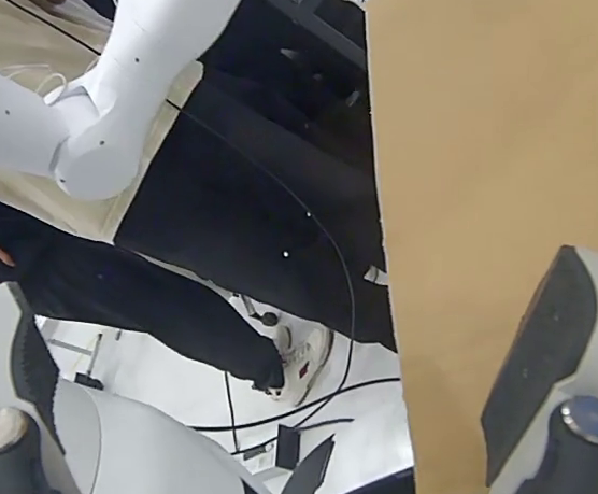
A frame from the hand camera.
Input: If I'm looking through this camera, how far away is pixel column 213, row 292? Use cm. Roughly is fine.
Output: 139
Input: Find the distance between pixel column 546, row 420 and the camera. Use cm. Roughly is fine.
Output: 8
Input: How much distance separates the camera from pixel column 388, row 485? Use cm. Roughly is fine.
Output: 71
Input: How much distance separates the camera from pixel column 126, row 348? Use cm. Roughly is fine.
Output: 294
Input: Farther one, pixel column 580, row 301 or pixel column 116, row 427?
Output: pixel column 116, row 427
Input: What distance is pixel column 210, row 308 from the camera at? Use cm. Roughly is fine.
Output: 136
Input: Work out how far pixel column 546, row 420 is from pixel column 388, row 485. Use cm. Roughly is fine.
Output: 71
